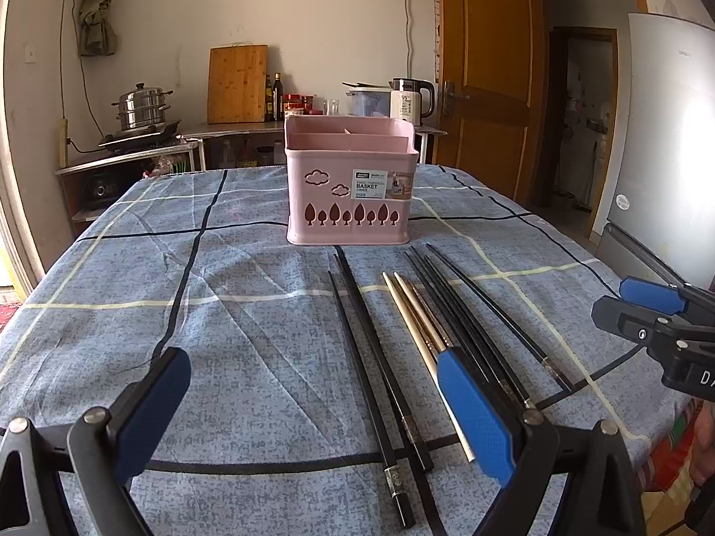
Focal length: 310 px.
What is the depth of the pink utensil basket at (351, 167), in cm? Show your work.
Actual size ≈ 13.7 cm
Edges: (288, 180), (412, 180)
Apparent size = 412 - 288 = 124 px
Distance from the camera = focal length × actual size / apparent size = 310 × 13.7 / 124 = 34.2 cm
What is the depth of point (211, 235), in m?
0.366
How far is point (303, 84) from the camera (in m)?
1.505
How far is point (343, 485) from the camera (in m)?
0.131
